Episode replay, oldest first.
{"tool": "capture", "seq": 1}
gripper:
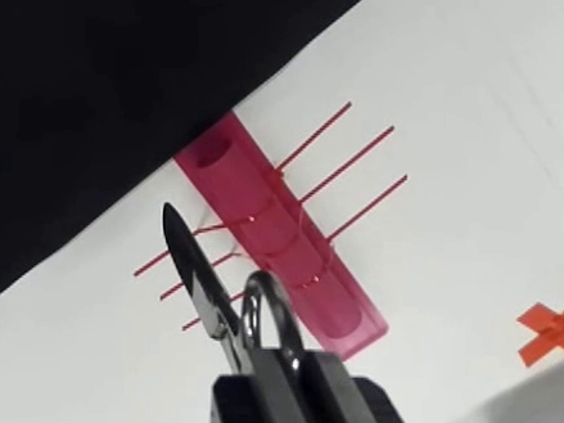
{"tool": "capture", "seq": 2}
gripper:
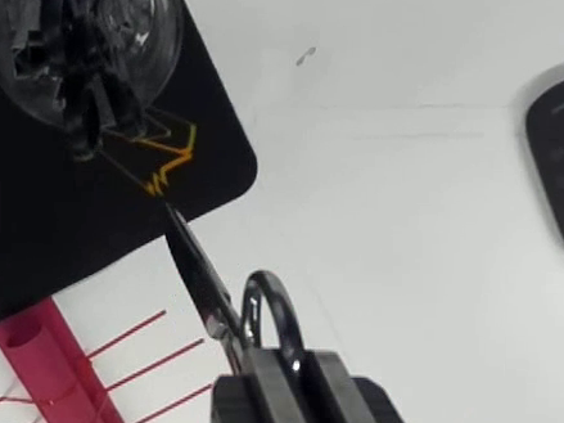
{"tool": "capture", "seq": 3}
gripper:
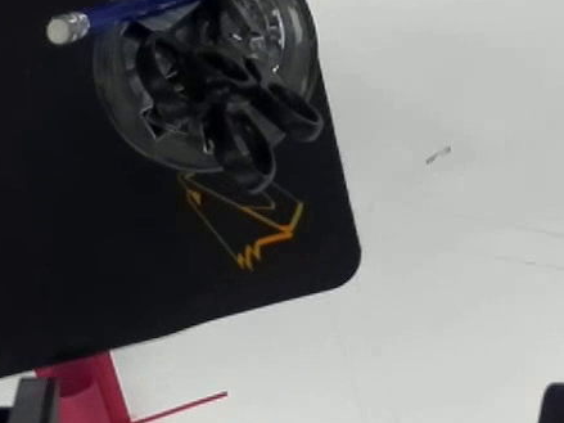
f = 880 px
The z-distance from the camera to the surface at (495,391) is 50.8 cm.
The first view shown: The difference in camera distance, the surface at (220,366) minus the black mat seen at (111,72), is 9.6 cm.
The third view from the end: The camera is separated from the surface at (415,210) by 58.8 cm.
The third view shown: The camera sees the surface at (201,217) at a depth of 45.9 cm.
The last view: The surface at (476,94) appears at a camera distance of 45.5 cm.
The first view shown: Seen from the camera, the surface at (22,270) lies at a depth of 53.4 cm.
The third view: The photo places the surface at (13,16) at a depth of 41.8 cm.
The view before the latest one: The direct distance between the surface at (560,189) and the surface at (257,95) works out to 19.1 cm.
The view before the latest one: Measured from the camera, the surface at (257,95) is 49.9 cm away.
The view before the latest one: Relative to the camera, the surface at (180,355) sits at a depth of 54.8 cm.
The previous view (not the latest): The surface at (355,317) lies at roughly 56.6 cm from the camera.
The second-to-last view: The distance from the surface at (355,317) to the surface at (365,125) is 12.3 cm.
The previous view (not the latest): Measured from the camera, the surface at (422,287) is 56.9 cm away.
